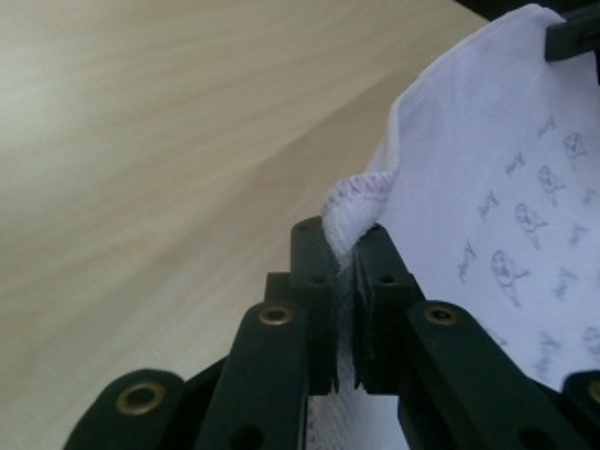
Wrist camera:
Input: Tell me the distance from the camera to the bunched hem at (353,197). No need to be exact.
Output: 11cm.
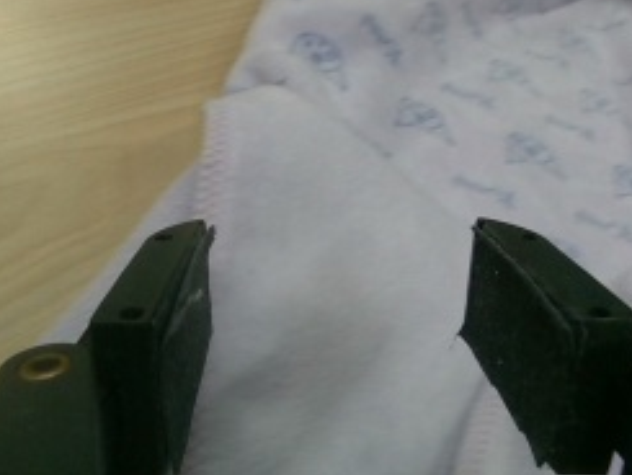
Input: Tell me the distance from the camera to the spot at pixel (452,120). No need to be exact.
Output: 25cm.
